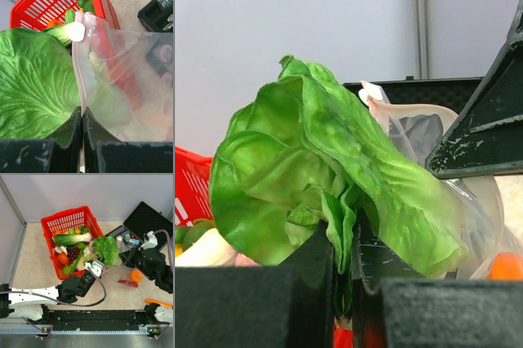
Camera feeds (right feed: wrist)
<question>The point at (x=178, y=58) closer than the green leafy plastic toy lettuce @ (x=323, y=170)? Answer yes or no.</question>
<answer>no</answer>
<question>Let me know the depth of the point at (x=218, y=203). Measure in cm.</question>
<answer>15.0 cm</answer>
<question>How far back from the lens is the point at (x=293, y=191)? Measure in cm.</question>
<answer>13.3 cm</answer>
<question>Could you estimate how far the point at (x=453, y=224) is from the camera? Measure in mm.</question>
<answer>162 mm</answer>
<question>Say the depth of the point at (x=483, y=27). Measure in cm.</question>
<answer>68.3 cm</answer>
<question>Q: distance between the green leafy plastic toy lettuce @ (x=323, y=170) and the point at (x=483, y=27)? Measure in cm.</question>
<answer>71.1 cm</answer>
